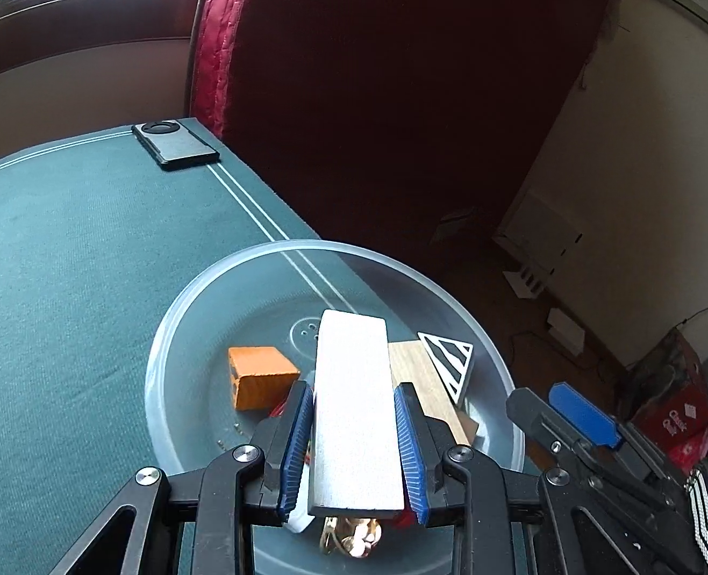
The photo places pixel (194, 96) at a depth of 18.1 inches.
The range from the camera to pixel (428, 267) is 52.9 inches.
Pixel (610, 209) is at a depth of 54.3 inches.
